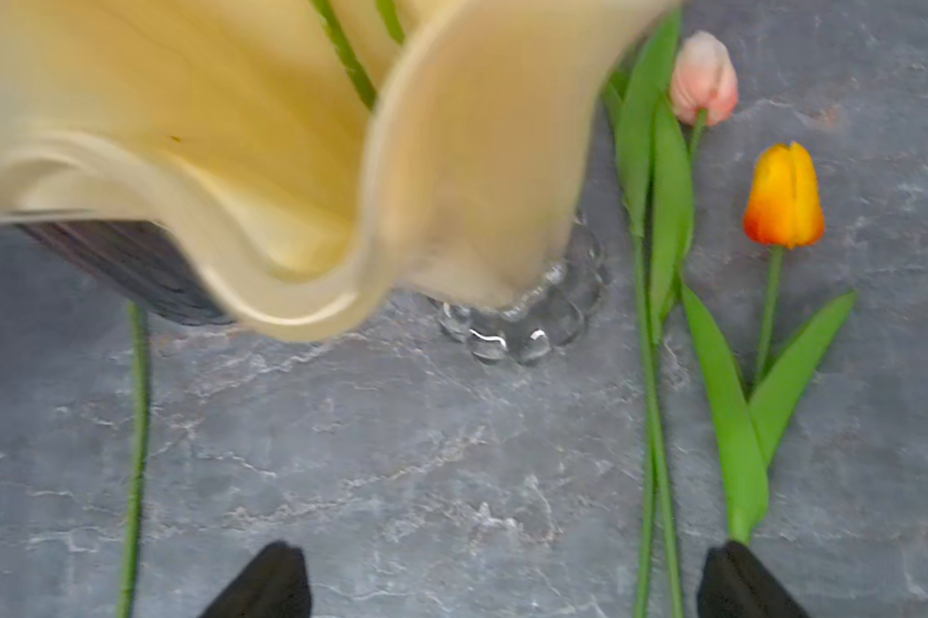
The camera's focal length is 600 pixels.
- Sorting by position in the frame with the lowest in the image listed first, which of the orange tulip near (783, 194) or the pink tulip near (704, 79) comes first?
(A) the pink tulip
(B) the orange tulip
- B
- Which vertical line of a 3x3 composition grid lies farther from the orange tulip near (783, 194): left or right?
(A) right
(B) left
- B
